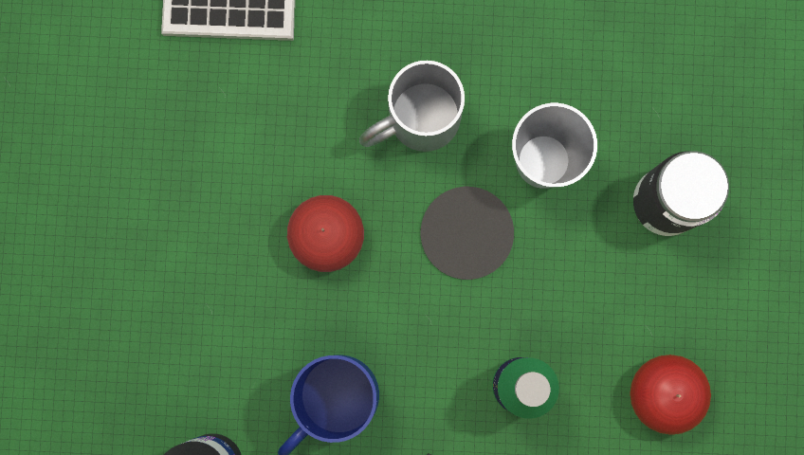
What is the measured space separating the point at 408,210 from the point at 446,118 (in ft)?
0.326

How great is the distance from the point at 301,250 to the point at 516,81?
0.276 m

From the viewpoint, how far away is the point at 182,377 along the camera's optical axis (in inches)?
52.35

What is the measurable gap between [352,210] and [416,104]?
13.4cm

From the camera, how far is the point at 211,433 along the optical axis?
1.322 m

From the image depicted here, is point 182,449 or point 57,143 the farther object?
point 57,143

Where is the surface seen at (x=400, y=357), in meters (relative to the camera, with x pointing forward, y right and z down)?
(1.330, -0.001, 0.127)

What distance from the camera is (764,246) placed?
4.388 ft

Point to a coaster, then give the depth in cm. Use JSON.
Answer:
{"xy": [466, 232], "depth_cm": 133.7}

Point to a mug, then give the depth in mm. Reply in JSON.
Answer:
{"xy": [421, 108], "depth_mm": 1348}

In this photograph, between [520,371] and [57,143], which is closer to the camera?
[520,371]

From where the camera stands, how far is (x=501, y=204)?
1339 millimetres

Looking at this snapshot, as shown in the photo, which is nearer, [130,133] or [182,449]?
[182,449]

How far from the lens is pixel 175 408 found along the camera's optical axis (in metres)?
1.327

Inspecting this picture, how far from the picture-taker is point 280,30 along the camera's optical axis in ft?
4.416

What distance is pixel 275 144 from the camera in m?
1.350

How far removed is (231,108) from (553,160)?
32.2cm

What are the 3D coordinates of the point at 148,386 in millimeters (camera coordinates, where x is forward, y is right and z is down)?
(1329, -247, 155)

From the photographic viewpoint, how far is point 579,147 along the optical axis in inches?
50.89
